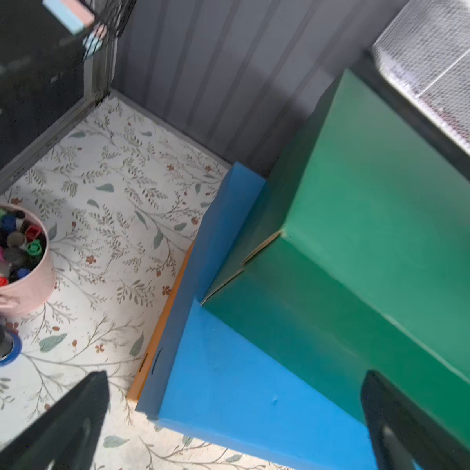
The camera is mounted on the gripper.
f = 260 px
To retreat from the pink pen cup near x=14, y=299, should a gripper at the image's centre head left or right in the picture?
right
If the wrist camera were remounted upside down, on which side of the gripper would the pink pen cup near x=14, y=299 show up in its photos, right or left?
right
